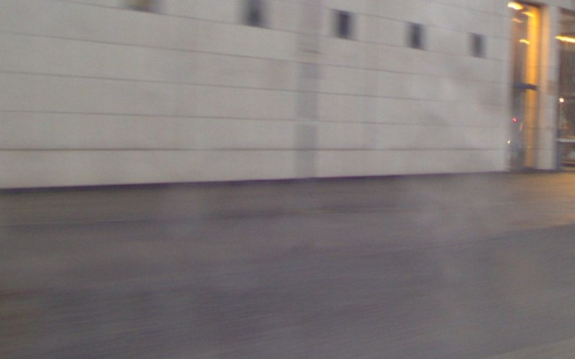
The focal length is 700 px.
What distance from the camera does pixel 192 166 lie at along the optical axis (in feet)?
43.9

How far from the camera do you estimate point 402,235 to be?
345 inches

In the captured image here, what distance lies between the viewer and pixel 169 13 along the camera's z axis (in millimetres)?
12833

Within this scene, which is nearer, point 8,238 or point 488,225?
point 8,238

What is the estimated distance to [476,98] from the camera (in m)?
18.3

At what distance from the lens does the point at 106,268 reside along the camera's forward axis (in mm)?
12450

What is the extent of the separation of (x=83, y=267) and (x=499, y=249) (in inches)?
285

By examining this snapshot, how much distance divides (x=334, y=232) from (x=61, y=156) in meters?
5.47

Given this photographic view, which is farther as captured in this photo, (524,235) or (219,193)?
(219,193)

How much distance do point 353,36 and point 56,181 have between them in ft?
23.7

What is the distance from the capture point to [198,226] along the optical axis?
892 centimetres

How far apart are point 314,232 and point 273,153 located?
5.86 m

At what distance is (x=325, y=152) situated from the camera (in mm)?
15278

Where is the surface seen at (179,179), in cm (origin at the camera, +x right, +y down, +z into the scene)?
(-201, -1, 1325)

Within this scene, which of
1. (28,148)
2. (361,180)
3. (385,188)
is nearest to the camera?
(28,148)

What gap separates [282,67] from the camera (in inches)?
569

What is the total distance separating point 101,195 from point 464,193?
6779 millimetres

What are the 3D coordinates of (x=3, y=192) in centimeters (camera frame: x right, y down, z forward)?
(-446, 19, 1130)

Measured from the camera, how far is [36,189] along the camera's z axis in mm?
11684

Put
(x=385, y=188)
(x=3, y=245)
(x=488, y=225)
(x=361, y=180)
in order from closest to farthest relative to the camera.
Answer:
(x=3, y=245) < (x=488, y=225) < (x=385, y=188) < (x=361, y=180)

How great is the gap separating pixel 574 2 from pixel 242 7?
12186 millimetres

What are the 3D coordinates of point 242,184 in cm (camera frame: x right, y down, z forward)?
(-89, 10, 1390)

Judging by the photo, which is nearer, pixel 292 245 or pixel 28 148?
pixel 292 245
